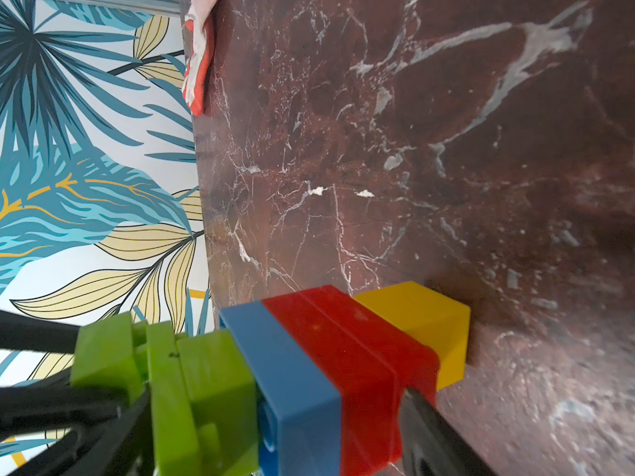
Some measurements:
> aligned with the red brick @ (367, 385) within 4.3cm? Format: JSON
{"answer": true}
> is the wide green brick @ (173, 413) more right than the gripper fingers
Format: JSON
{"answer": false}
